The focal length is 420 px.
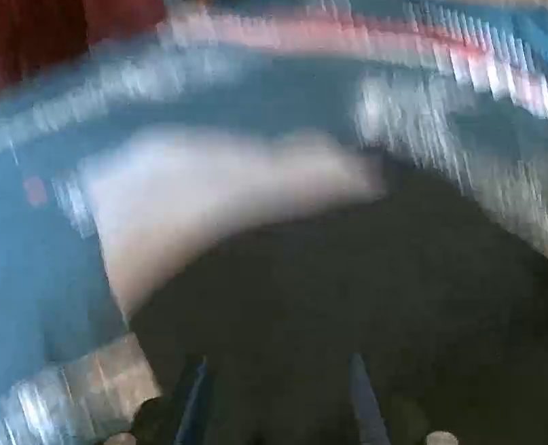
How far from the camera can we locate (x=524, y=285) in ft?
0.828

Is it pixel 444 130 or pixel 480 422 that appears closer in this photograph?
pixel 480 422

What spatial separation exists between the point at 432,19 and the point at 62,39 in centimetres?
114.1

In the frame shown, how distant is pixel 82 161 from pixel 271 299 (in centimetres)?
35.3

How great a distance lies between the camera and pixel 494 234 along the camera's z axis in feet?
0.980

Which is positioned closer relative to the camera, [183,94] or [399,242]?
[399,242]

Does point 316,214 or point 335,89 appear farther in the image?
point 335,89

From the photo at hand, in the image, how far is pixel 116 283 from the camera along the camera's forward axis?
29.6 cm

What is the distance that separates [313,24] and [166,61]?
366mm

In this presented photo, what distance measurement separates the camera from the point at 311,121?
490 mm

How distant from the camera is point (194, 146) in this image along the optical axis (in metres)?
0.478

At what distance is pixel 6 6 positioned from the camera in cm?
107.8

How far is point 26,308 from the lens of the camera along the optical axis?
28.2 centimetres

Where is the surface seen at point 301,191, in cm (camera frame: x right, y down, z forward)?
(2.4, -2.8, 36.7)

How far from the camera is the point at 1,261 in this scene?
0.332 m

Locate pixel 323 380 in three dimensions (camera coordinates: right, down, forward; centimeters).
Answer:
(2.7, 8.5, 21.6)

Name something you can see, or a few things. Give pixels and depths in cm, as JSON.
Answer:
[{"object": "dark garment", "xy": [386, 294], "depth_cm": 26.7}, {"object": "dark red cloth", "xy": [60, 9], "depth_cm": 115.7}]

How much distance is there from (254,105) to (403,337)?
0.418 metres
